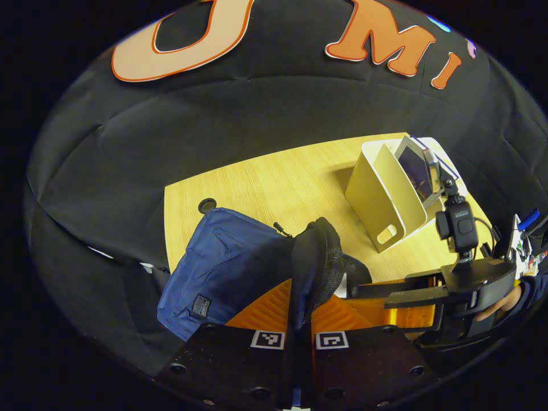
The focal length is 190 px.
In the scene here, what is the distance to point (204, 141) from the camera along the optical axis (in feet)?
1.436

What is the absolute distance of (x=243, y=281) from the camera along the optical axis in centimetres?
29.5

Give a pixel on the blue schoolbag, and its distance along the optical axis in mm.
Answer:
[225, 265], 309 mm

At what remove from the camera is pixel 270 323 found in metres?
0.077

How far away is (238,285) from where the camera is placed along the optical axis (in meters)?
0.290

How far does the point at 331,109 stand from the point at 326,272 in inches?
20.73

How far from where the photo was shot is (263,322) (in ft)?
0.256

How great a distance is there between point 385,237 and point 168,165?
25.05 inches

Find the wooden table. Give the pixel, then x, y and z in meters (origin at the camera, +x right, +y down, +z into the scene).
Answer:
(279, 182), at (0.015, -0.076, 0.541)

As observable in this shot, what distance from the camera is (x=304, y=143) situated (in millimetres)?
608

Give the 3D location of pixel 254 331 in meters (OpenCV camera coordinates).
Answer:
(-0.011, 0.065, 0.064)

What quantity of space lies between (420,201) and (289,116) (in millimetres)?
412

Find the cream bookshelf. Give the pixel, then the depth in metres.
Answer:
[387, 197], 0.316 metres

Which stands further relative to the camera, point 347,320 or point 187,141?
point 187,141

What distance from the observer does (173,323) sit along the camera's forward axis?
22.4cm

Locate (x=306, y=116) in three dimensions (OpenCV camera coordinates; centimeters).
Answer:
(8.5, -29.3, 46.2)

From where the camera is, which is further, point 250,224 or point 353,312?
point 250,224

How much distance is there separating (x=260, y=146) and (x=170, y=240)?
1.347ft

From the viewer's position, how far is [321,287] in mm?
101

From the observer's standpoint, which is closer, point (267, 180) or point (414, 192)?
point (414, 192)
